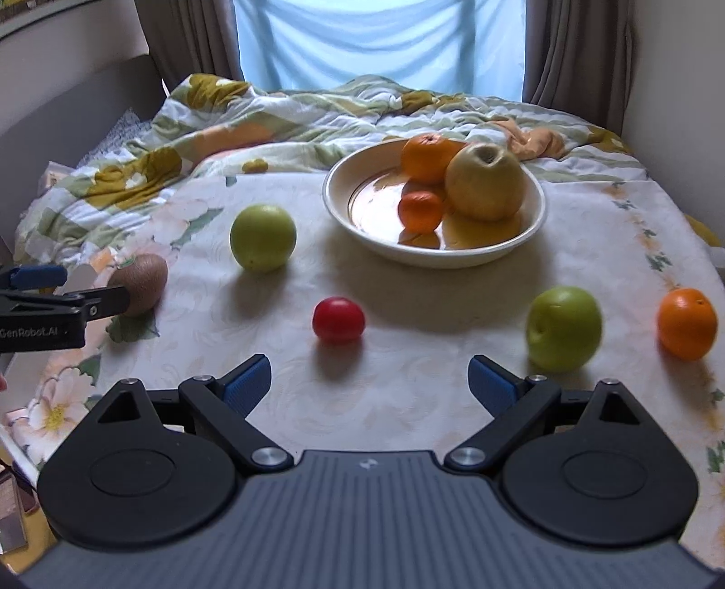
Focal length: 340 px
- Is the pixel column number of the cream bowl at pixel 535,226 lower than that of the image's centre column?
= no
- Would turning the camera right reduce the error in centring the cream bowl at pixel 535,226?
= yes
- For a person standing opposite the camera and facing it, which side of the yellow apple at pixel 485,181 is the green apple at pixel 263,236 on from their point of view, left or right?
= right
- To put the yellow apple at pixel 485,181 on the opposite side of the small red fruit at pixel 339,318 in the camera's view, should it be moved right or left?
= left
